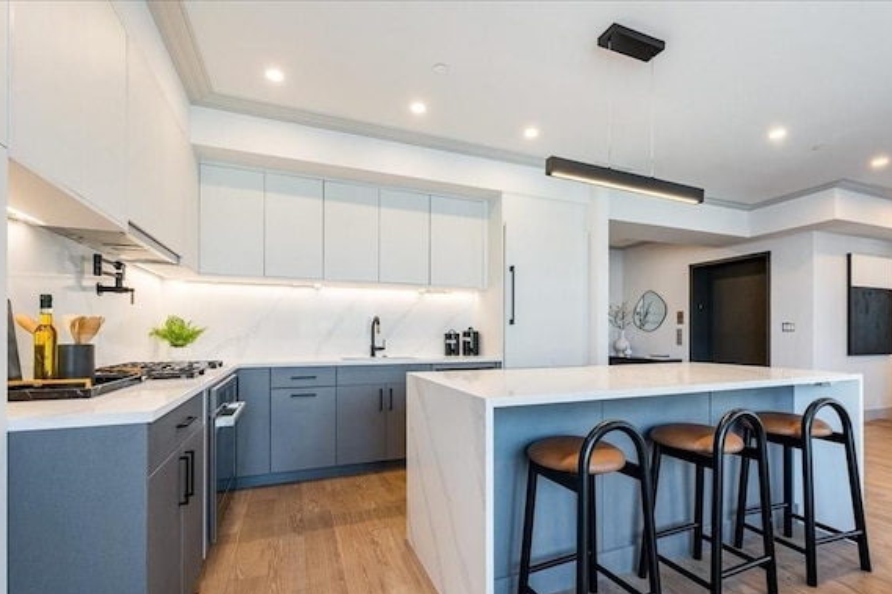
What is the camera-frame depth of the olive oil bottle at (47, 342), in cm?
161.7
